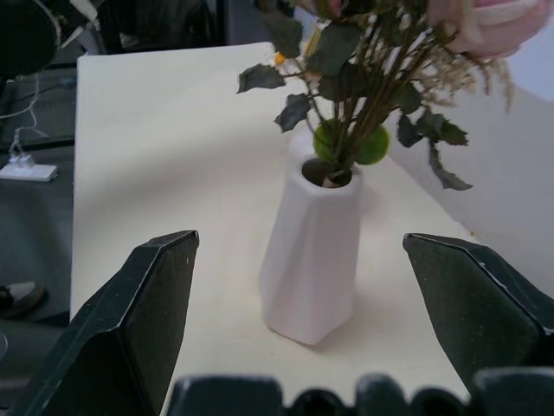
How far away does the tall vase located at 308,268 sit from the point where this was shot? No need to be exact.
22 cm
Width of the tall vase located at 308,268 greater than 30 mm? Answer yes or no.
Yes
